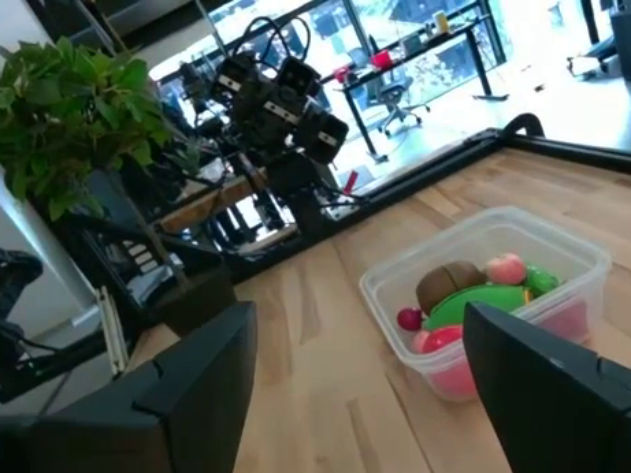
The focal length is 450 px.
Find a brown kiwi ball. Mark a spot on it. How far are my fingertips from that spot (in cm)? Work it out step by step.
Where the fingertips would meet: at (375, 323), depth: about 10.9 cm
Brown kiwi ball: at (451, 279), depth: about 41.7 cm
Forward = object depth - fingertip depth = 41.7 - 10.9 = 30.8 cm
Right of the fingertips: about 10.1 cm
Down from the fingertips: about 1.1 cm
Total distance = sqrt(forward^2 + right^2 + down^2) = sqrt(30.8^2 + 10.1^2 + 1.1^2) = 32.4 cm
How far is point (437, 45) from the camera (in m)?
3.850
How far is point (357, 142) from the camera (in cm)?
401.4
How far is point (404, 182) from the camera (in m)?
0.794
